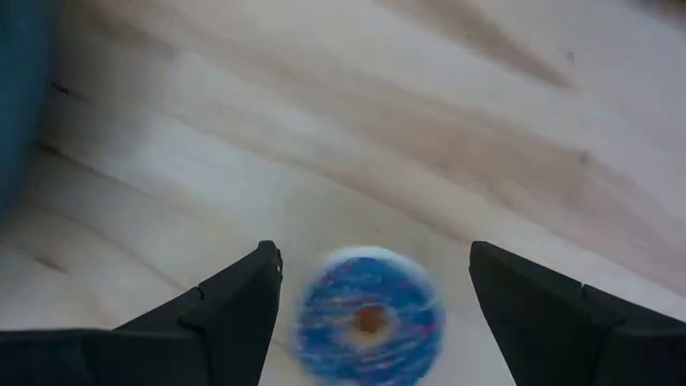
Tell me the sideways offset of the blue mini donut near 368,315 relative to the end effector. Give it in centimeters. Answer in JSON. Positive means left. Answer: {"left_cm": 0.4}
The blue mini donut near 368,315: how far above or below the gripper axis, as the wrist camera sees it? Give it in centimeters. Answer in JSON. Use signs: + is down. Answer: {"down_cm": 1.4}
